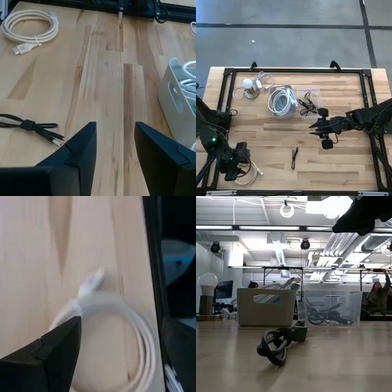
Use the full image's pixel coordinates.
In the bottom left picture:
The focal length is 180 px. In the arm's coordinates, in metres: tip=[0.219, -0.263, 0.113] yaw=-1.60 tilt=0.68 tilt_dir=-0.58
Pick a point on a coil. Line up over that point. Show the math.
Coil: at (112, 334)
Spot straight below the gripper: (77, 330)
Error right in the picture ≈ 0.045 m
Error up in the picture ≈ -0.005 m
Picture right, in the arm's axes = (cos(yaw), sin(yaw)) = (cos(-1.60), sin(-1.60)) = (-0.029, -1.000)
Picture up, in the arm's axes = (-sin(yaw), cos(yaw)) = (1.000, -0.029)
Move = error right × picture right + error up × picture up = 0.045 × (-0.029, -1.000) + (-0.005) × (1.000, -0.029) = (-0.006, -0.045) m
Goal = tip + move = (0.219, -0.263) + (-0.006, -0.045) = (0.213, -0.308) m
Length of the move = √((-0.006)² + (-0.045)²) = 0.045 m
Already lined up (within 0.02 m)? 0.045 ≥ 0.02, so no
